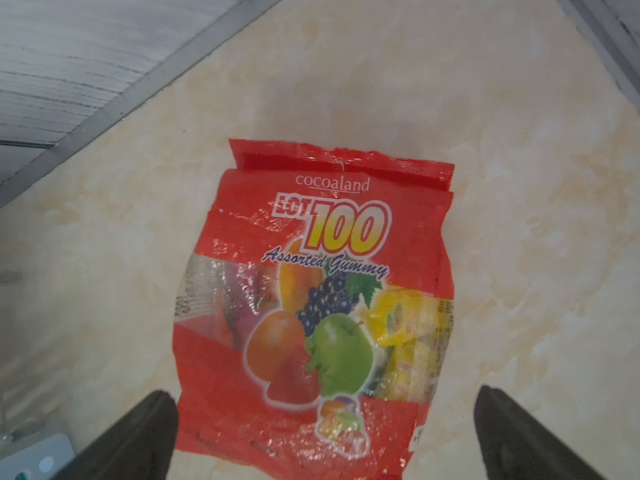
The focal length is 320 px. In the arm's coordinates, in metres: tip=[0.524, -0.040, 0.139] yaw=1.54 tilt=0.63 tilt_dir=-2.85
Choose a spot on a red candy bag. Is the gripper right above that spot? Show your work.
Red candy bag: at (312, 329)
Going straight down, the gripper lands at: (358, 343)
Gap right in the image ≈ -0.024 m
Gap up in the image ≈ 0.005 m
Image right, in the arm's axes = (cos(yaw), sin(yaw)) = (cos(1.54), sin(1.54)) = (0.031, 1.000)
Image up, in the arm's axes = (-sin(yaw), cos(yaw)) = (-1.000, 0.031)
Move = gap right * image right + gap up * image up = -0.024 * (0.031, 1.000) + 0.005 * (-1.000, 0.031) = (-0.006, -0.024) m
Target = tip + move = (0.524, -0.040) + (-0.006, -0.024) = (0.518, -0.064) m
Length of the move = sqrt((-0.006)^2 + (-0.024)^2) = 0.025 m
Lined up (within 0.02 m)? 0.025 >= 0.02, so no
